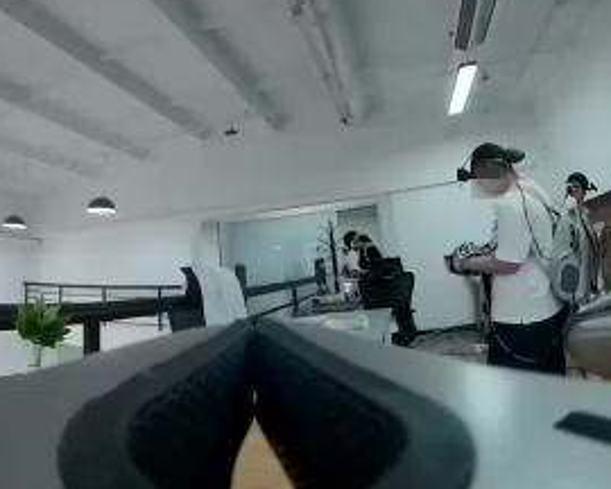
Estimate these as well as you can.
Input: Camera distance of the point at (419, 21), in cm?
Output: 307.2 centimeters
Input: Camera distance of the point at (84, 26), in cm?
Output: 260.9 centimeters
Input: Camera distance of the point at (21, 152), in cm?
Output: 451.6 centimeters
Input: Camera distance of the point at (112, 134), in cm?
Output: 509.2 centimeters
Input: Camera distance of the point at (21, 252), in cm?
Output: 593.7 centimeters
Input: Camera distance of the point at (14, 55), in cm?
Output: 270.6 centimeters
